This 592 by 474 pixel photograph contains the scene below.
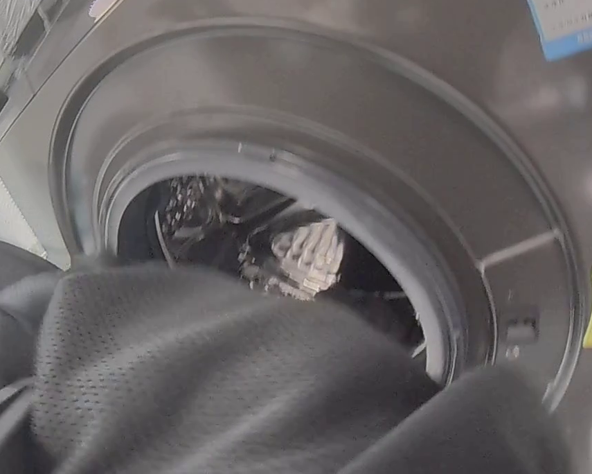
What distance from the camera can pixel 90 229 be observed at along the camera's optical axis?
318 mm

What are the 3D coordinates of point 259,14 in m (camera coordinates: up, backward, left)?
(0.098, -0.143, 0.011)

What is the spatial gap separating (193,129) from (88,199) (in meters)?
0.16

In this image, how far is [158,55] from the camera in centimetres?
17.8

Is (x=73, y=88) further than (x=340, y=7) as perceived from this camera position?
Yes

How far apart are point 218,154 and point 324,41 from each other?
0.290 feet

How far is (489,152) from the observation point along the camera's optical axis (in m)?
0.15

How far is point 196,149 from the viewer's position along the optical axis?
0.21 metres

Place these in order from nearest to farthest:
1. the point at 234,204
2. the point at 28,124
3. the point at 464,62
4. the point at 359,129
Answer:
1. the point at 464,62
2. the point at 359,129
3. the point at 28,124
4. the point at 234,204

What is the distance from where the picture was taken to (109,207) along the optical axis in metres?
0.27

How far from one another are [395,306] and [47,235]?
47.2cm

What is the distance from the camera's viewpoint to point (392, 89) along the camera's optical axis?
0.15 meters

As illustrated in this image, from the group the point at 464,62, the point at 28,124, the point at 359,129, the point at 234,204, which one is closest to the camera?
the point at 464,62

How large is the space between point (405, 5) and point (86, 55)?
7.37 inches

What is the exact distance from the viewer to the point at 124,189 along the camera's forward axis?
25.5cm

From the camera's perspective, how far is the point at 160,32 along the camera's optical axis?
162mm

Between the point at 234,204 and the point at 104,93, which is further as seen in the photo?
the point at 234,204

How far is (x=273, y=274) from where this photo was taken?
68.7 cm

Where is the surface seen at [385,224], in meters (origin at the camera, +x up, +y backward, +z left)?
(0.006, -0.193, -0.046)

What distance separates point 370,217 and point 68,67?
0.709 ft

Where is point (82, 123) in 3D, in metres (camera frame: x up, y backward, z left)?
(0.087, -0.232, 0.158)

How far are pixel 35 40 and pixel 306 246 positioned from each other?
1.689 ft

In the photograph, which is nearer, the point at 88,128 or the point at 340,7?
the point at 340,7
